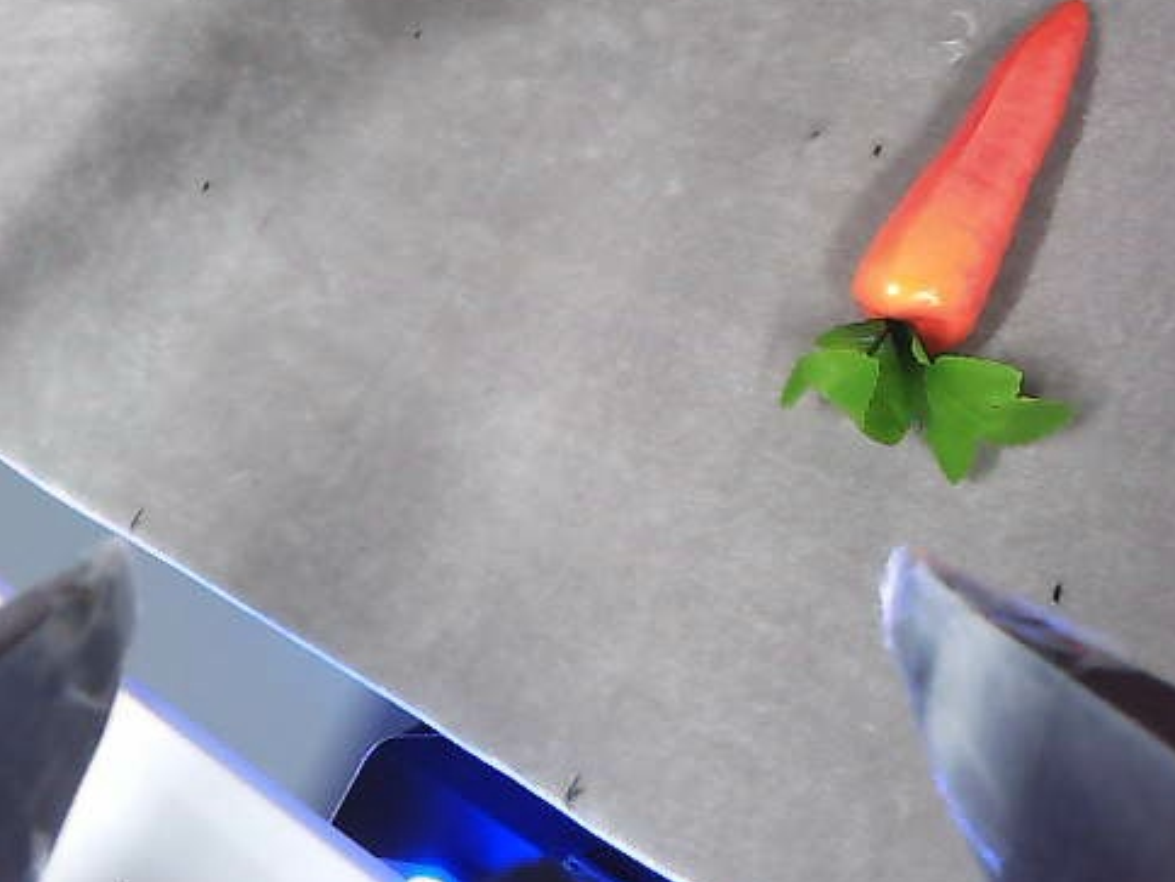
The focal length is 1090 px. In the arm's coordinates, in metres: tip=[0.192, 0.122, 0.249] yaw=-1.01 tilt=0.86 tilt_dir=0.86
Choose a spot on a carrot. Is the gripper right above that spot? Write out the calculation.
Carrot: pixel (928, 268)
Going straight down, the gripper lands at: (760, 770)
Gap right in the image ≈ 0.069 m
Gap up in the image ≈ 0.142 m
Image right, in the arm's axes = (cos(yaw), sin(yaw)) = (cos(-1.01), sin(-1.01)) = (0.532, -0.847)
Image up, in the arm's axes = (-sin(yaw), cos(yaw)) = (0.847, 0.532)
Move = gap right × image right + gap up × image up = 0.069 × (0.532, -0.847) + 0.142 × (0.847, 0.532) = (0.157, 0.017) m
Goal = tip + move = (0.192, 0.122) + (0.157, 0.017) = (0.349, 0.139) m
Distance to move = √(0.157² + 0.017²) = 0.158 m
Lined up (within 0.02 m)? 0.158 ≥ 0.02, so no
